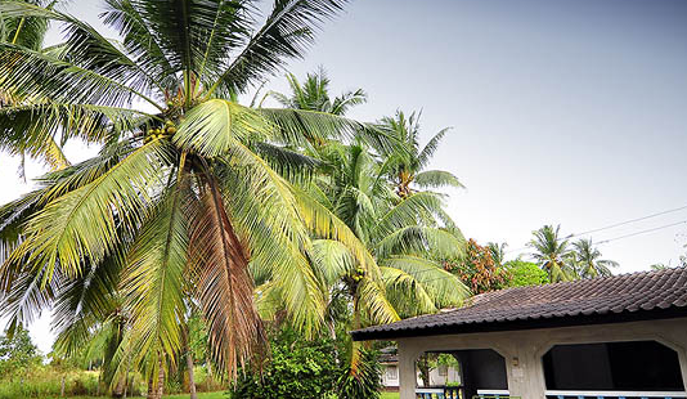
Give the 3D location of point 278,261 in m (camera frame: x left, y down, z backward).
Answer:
(0.97, 0.93, -6.84)

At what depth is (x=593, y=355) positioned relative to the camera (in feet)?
39.9

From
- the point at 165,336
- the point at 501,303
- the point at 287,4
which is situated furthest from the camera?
the point at 501,303

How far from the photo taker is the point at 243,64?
8101 millimetres

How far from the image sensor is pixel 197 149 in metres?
7.33

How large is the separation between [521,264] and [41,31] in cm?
2498

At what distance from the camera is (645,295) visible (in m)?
8.30

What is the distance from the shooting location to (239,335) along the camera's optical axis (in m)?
6.19

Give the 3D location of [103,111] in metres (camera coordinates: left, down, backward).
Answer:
(3.63, -1.32, -7.01)

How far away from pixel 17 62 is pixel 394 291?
10.9 metres

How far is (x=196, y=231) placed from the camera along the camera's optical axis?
7.17 m

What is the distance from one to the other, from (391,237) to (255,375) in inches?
223

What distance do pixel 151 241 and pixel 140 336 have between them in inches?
65.5

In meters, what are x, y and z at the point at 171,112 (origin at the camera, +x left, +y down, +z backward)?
(2.90, -1.45, -7.83)

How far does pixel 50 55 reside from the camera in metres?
7.40

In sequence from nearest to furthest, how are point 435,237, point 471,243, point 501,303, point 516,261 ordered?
point 501,303 → point 435,237 → point 471,243 → point 516,261

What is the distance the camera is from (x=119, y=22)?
7.95 m

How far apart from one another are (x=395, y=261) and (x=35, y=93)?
10.2 m

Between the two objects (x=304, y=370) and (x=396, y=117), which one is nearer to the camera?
(x=304, y=370)

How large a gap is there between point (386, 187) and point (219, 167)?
9635 millimetres

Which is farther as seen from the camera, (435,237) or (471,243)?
(471,243)

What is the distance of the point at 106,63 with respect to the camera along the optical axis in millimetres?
7810

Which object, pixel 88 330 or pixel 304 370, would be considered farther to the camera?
pixel 304 370
